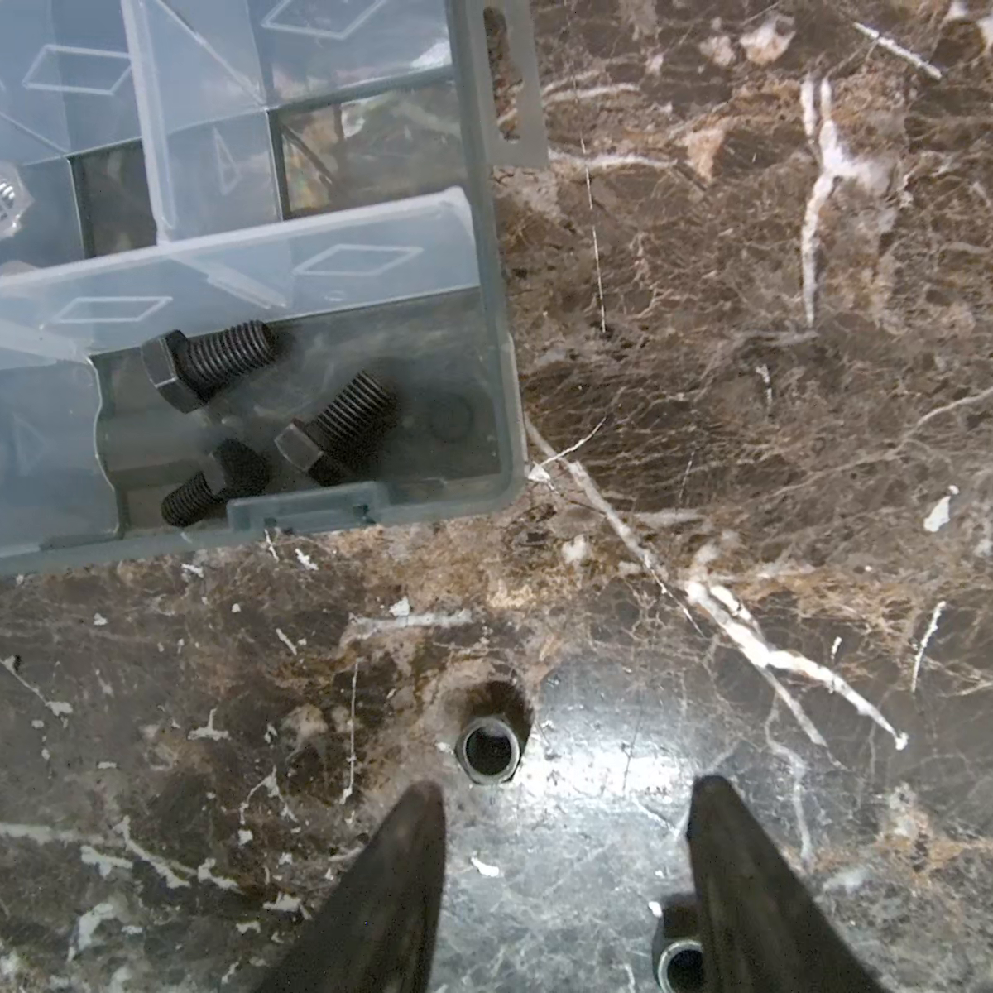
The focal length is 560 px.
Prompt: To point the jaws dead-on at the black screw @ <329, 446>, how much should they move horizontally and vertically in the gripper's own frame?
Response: The lateral and vertical move bringing the gripper in line with the black screw @ <329, 446> is 7.3 centimeters to the left and 2.4 centimeters up.

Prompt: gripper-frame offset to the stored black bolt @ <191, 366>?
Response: Measured from the fingertips in the gripper frame, the stored black bolt @ <191, 366> lies 11.7 centimeters to the left, 4.3 centimeters up and 10.7 centimeters forward.

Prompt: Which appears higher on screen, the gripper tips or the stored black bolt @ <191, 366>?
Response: In the 2D image, the stored black bolt @ <191, 366> appears higher than the gripper tips.

